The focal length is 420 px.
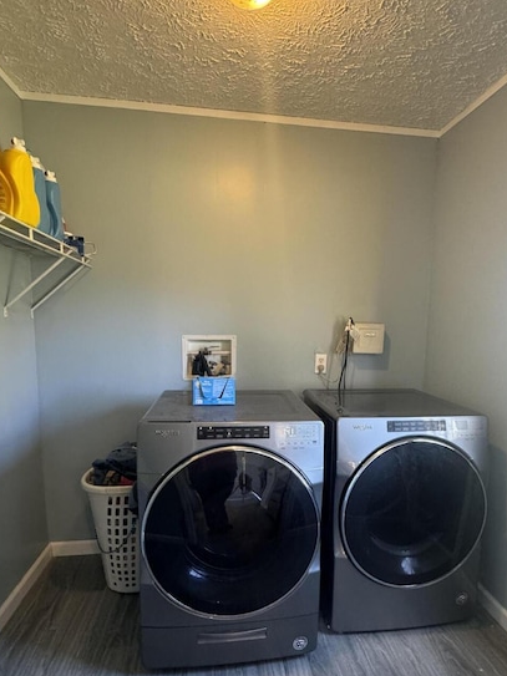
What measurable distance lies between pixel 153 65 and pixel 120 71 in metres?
0.16

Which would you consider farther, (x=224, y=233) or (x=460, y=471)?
(x=224, y=233)

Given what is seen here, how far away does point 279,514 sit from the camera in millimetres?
1412

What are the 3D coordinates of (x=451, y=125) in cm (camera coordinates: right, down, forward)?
(102, -106, 218)

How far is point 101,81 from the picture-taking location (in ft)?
6.64

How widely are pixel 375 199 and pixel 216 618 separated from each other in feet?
6.85

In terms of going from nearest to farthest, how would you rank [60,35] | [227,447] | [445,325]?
[227,447]
[60,35]
[445,325]

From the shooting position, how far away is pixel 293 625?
143 cm

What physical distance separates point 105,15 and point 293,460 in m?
1.66

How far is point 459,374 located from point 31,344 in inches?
82.9

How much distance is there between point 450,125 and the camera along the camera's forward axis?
219cm

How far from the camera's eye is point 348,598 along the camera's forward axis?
1.56 meters

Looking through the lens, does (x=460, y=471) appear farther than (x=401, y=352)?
No

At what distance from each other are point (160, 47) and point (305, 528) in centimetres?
189

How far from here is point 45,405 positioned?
2.18 m

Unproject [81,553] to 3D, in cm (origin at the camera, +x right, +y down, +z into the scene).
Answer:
(-92, 118, 221)

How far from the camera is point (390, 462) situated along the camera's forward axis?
4.98ft

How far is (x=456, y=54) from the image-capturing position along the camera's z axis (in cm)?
168

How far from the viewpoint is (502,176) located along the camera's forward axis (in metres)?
1.77

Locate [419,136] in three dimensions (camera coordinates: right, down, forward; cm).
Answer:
(89, -105, 229)

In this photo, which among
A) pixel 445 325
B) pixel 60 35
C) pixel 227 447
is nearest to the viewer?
pixel 227 447

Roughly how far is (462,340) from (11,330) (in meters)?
2.09

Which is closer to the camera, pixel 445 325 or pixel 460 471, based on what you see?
pixel 460 471
